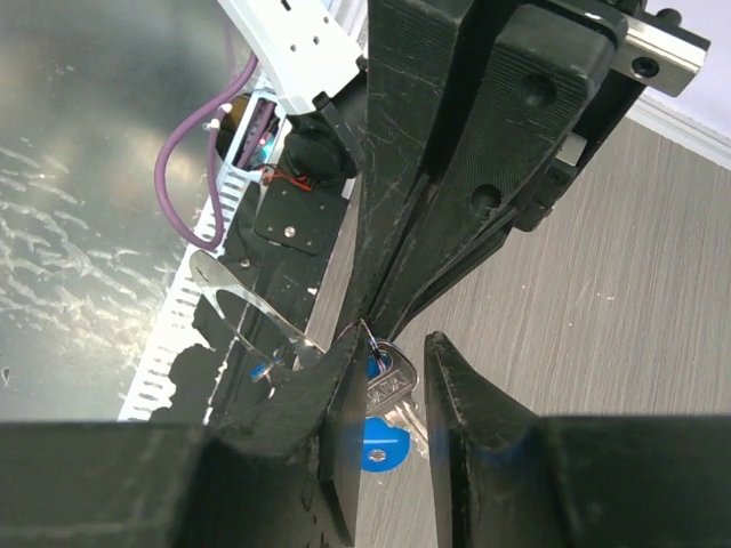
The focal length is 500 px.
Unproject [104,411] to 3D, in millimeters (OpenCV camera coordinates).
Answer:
(-224, 119, 441)

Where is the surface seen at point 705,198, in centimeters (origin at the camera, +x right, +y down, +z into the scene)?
(46.1, -10.3, 63.1)

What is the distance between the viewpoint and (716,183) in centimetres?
63.9

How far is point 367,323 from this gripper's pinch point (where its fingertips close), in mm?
12

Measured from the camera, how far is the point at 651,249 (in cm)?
59.8

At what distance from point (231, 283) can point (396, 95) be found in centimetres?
38.8

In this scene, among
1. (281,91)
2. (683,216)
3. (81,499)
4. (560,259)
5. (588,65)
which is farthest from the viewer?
(683,216)

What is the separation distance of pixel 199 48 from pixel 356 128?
0.233m

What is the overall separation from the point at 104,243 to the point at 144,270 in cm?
4.1

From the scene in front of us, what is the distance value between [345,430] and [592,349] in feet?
1.765

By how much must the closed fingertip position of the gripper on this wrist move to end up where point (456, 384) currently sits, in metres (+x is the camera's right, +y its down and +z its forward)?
(0.009, 0.002, -0.052)

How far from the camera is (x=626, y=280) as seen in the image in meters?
0.582

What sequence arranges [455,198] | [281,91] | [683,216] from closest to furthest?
[455,198], [281,91], [683,216]

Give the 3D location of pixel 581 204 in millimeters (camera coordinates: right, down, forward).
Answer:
(265, -84, 585)

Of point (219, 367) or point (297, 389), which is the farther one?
point (219, 367)

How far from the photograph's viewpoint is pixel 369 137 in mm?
131

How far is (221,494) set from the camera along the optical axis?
41mm

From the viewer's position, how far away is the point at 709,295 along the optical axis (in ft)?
1.994

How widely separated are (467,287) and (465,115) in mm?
425

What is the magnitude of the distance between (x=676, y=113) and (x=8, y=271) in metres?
0.800

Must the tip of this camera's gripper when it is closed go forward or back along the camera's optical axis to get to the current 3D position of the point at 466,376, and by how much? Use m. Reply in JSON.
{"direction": "back", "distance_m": 0.048}

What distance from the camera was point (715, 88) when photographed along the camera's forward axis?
25.14 inches

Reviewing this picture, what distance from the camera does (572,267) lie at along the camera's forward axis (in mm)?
568

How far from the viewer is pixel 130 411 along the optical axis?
0.446m

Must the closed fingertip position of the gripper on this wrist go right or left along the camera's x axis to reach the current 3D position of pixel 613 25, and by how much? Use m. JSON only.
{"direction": "right", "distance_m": 0.040}

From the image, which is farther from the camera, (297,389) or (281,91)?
(281,91)

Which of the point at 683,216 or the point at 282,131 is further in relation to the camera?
the point at 683,216
